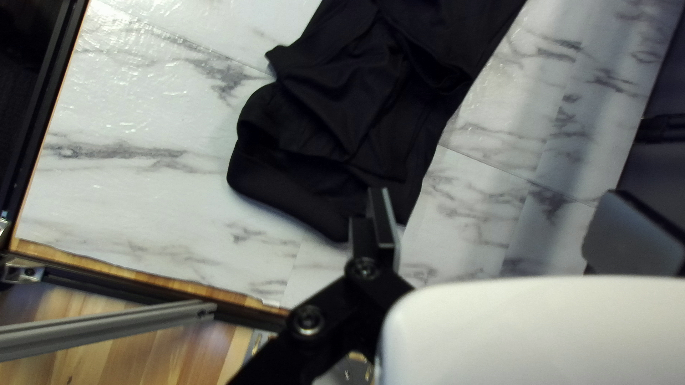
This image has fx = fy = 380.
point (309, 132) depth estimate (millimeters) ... 451
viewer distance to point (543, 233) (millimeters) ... 585
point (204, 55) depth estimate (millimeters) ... 432
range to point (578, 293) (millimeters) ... 74
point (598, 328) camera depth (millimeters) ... 66
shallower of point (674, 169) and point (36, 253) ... point (36, 253)
